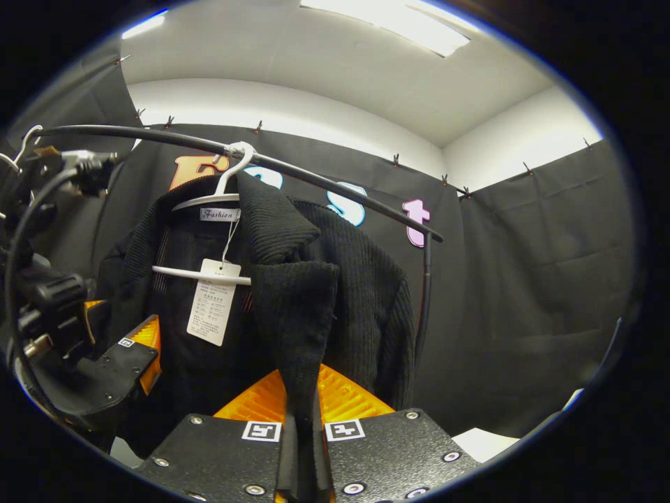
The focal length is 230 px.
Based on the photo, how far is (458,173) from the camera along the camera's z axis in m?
1.659

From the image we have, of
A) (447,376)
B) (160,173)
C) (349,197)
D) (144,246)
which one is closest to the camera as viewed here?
(144,246)

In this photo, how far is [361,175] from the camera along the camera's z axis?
3.331 ft

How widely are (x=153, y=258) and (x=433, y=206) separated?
1188 mm

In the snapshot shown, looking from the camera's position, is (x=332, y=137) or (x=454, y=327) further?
(x=332, y=137)

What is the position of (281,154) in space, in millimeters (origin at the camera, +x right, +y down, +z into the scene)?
(-234, -525, 947)

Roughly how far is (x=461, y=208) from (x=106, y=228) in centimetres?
184.4

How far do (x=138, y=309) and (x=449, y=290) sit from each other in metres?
1.178

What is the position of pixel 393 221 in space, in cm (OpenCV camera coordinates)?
(28.6, -16.3, 104.2)

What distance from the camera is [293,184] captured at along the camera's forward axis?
94.7 centimetres

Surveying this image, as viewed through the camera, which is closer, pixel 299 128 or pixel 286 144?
pixel 286 144

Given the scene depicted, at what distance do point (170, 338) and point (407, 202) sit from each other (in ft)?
3.562

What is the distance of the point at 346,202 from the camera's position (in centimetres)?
99.6

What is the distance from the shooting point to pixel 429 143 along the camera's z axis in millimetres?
1818

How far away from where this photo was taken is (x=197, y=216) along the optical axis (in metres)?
0.238

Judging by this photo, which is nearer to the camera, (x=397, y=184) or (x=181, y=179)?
(x=181, y=179)

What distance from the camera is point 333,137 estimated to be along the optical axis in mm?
1453

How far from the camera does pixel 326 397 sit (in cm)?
8.9

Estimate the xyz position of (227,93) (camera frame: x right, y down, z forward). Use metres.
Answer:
(-0.838, -1.575, 1.304)

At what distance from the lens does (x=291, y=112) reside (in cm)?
141.0

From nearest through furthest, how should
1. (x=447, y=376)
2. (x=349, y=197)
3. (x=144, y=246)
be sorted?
(x=144, y=246) < (x=349, y=197) < (x=447, y=376)

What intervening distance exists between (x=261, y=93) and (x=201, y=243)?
1.982m

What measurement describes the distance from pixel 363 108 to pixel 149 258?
218.7 cm
